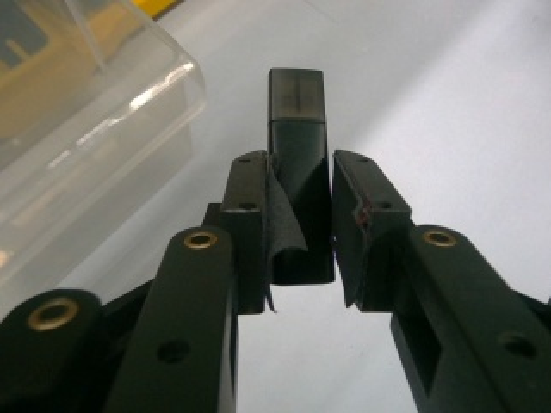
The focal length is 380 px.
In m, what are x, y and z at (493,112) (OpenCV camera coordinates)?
(0.148, -0.064, 0.251)

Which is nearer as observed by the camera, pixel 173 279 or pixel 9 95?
pixel 173 279

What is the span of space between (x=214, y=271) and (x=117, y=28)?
0.345 ft

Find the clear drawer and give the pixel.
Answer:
[45,129]

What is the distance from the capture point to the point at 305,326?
0.196 metres

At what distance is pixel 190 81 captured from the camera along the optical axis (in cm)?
11.9

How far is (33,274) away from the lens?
169mm

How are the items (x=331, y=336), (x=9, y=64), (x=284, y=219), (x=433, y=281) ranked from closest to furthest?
1. (x=433, y=281)
2. (x=284, y=219)
3. (x=331, y=336)
4. (x=9, y=64)

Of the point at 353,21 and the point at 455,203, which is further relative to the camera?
the point at 353,21

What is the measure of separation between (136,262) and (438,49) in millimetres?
243

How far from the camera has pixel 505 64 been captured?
0.264m

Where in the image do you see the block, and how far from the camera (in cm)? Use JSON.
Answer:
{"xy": [298, 129], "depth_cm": 9.8}

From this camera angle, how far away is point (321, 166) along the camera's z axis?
10.0 centimetres

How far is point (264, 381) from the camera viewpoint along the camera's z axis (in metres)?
0.186

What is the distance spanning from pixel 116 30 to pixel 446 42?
9.04 inches

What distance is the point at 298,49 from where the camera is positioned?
24.8 centimetres

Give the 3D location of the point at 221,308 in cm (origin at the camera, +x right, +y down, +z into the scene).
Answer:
(-0.9, 1.6, 6.0)

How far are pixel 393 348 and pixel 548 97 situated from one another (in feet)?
0.690

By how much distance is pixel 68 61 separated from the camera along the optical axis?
222 millimetres
